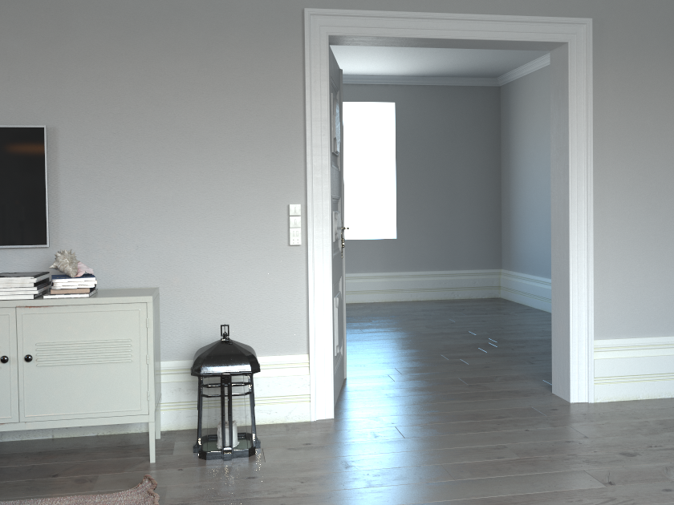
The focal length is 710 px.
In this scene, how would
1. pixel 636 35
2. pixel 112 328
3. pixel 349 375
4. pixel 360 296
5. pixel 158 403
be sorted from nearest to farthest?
pixel 112 328, pixel 158 403, pixel 636 35, pixel 349 375, pixel 360 296

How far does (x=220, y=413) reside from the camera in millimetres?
3289

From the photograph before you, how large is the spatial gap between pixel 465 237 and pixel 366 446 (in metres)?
5.75

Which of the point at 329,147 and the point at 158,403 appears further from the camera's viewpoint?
the point at 329,147

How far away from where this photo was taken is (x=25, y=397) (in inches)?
123

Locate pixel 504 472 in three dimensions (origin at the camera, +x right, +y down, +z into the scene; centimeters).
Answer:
(71, 94, 307)

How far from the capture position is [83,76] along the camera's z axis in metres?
3.59

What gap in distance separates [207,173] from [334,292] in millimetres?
1076

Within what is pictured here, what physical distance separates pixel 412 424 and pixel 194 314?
50.5 inches

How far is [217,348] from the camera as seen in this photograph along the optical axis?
3310 mm

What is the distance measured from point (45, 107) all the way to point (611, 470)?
3.16 meters

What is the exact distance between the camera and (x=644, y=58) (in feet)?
13.5

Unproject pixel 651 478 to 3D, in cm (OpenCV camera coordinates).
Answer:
(130, 94, 297)

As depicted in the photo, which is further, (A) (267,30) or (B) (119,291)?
(A) (267,30)

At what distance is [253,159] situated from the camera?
3.76 meters

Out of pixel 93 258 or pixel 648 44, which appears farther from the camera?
pixel 648 44

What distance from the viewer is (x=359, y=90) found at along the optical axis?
28.0 feet

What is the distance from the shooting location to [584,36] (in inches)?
158

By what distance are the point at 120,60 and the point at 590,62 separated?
258 centimetres

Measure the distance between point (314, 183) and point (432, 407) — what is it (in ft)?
4.73

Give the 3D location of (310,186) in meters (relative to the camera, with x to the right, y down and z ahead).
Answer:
(-0.14, -0.35, 3.77)

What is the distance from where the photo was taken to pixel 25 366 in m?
3.13

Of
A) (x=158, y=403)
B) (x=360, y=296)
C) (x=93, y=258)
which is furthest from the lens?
(x=360, y=296)
